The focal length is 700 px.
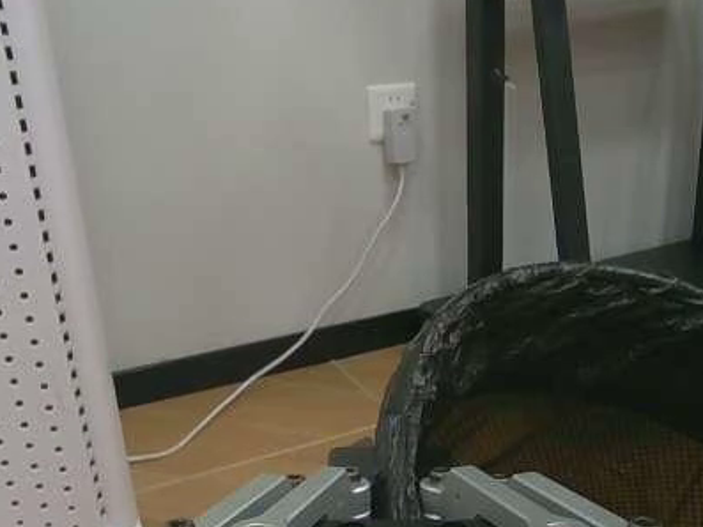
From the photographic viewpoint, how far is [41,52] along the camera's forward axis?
0.436 m

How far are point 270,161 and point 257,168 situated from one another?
0.072 feet

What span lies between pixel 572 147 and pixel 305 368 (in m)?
0.535

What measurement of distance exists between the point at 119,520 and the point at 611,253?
112.2 cm

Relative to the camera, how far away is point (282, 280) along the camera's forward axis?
43.38 inches

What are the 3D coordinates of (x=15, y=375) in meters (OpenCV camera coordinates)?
(-0.221, 0.074, 0.451)

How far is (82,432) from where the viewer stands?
48.2 cm

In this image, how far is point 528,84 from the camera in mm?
1204

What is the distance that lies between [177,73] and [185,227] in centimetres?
21.5

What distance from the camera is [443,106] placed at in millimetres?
1153

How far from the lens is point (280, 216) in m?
1.077

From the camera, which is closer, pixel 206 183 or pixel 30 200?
pixel 30 200

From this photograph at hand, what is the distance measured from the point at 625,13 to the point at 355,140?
57.0 centimetres

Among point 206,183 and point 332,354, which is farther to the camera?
point 332,354

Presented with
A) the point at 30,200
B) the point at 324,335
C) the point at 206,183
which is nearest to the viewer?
the point at 30,200

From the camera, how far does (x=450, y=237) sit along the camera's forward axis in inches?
47.81

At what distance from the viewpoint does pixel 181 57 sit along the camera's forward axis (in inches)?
38.00

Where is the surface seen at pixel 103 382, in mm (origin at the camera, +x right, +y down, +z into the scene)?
(-178, 86, 497)

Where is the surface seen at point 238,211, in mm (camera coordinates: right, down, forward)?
(-169, -77, 1047)

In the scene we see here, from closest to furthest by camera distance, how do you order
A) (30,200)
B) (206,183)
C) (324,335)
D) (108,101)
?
(30,200) → (108,101) → (206,183) → (324,335)

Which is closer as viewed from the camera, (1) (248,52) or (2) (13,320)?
(2) (13,320)

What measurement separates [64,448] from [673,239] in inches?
51.78

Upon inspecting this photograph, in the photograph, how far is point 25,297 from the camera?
1.469ft
